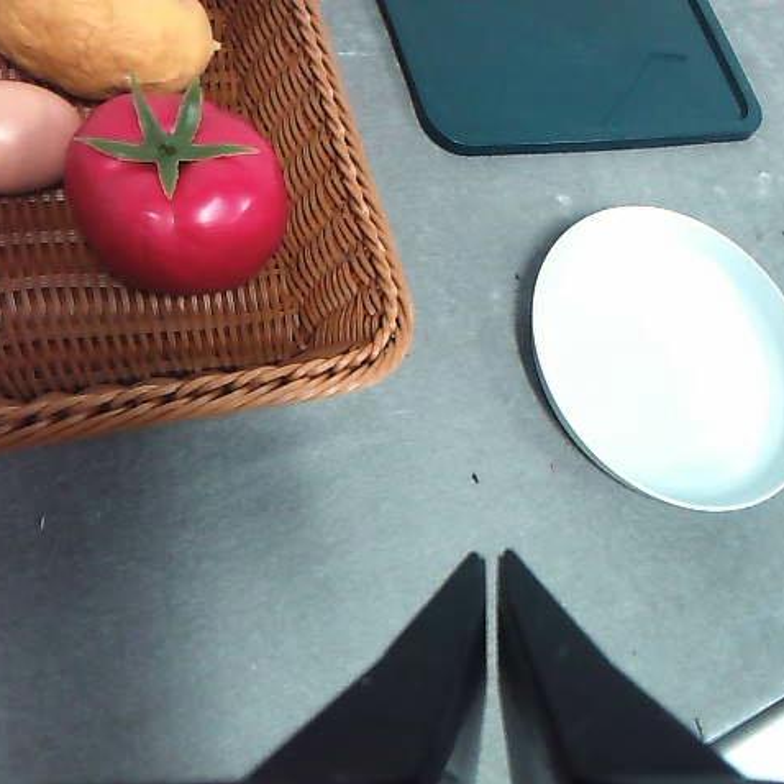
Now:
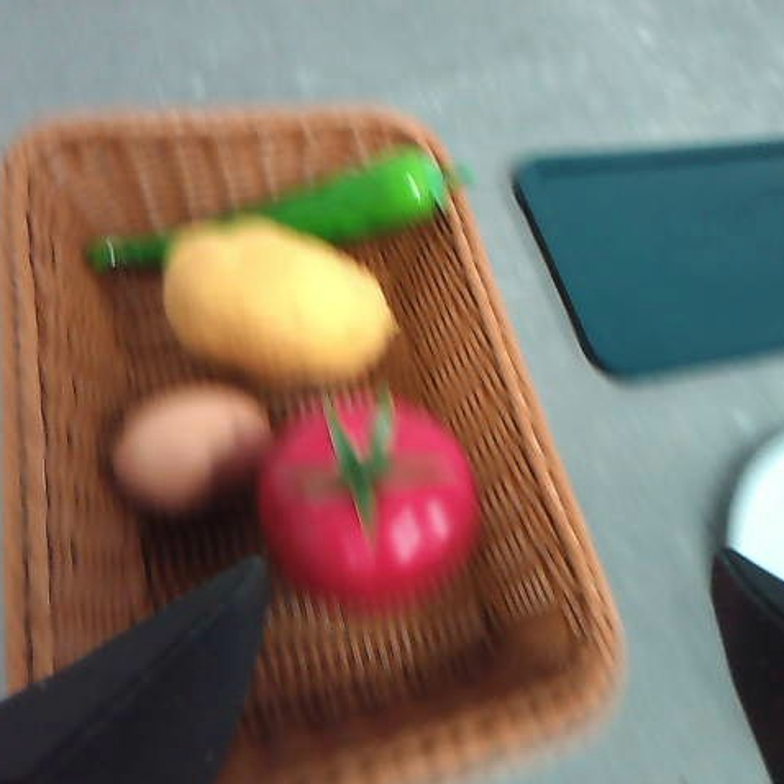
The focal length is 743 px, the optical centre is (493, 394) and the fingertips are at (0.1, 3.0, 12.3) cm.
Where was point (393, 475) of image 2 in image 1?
[197, 154]
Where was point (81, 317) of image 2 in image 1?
out of view
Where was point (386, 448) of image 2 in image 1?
[192, 130]
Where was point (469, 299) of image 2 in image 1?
[298, 35]
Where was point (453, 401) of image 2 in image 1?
[277, 127]
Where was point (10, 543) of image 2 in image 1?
out of view
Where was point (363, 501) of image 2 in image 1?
[167, 174]
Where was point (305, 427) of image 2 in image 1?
[112, 105]
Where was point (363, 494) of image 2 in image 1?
[167, 168]
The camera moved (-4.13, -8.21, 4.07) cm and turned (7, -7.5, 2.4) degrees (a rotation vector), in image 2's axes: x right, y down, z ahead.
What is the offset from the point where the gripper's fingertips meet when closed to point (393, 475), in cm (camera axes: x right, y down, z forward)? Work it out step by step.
Same point in image 1: (197, 154)
Lens distortion: small
Corrected for the turn = (197, 154) rotated by (-7, 7.5, -2.4) degrees = (304, 268)
Parallax in y = 268 − 475 = -207 px
Pixels from centre = 268 − 394 = -126 px
Depth = (focal length × move down − pixels from centre × move ahead) / parallax = (743 × (-8.21) − (-126) × 4.07) / (-207) = (-6100.03 − (-512.82)) / (-207) = -5587.21 / (-207) = 27.0 cm
Right of the camera = (x − centre x) × depth / focal length = (393 − 493) × 27.0 / 743 = -3.6 cm
Down from the camera = (y − centre y) × depth / focal length = (475 − 394) × 27.0 / 743 = 2.9 cm
Offset = (right, down, depth) − fingertips = (-3.6, 2.9, 27.0) − (0.1, 3.0, 12.3) = (-3.7, -0.1, 14.7) cm
If I closed now, would that point be between the fingertips? no
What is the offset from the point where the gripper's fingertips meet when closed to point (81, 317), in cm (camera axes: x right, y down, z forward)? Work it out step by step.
Same point in image 1: out of view, so can't triangulate
Depth by eye ≈ 31.8 cm
Right of the camera = (x − centre x) × depth / focal length = (81 − 493) × 31.8 / 743 = -17.6 cm
Down from the camera = (y − centre y) × depth / focal length = (317 − 394) × 31.8 / 743 = -3.3 cm
Offset = (right, down, depth) − fingertips = (-17.6, -3.3, 31.8) − (0.1, 3.0, 12.3) = (-17.7, -6.3, 19.5) cm
If I closed now, would that point be between the fingertips? no
